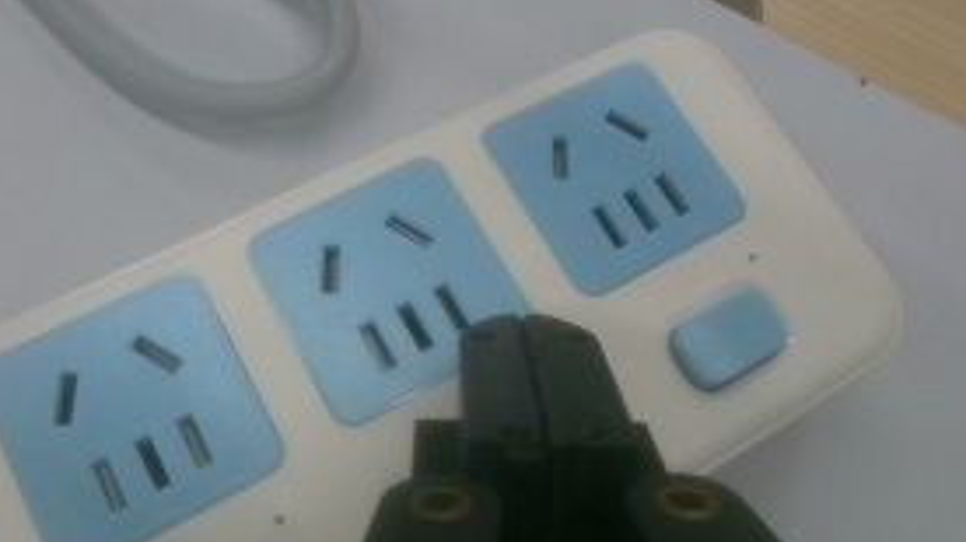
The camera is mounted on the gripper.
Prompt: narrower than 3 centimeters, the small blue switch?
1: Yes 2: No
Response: 1

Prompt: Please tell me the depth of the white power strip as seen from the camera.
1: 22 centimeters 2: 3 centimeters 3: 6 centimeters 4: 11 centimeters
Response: 4

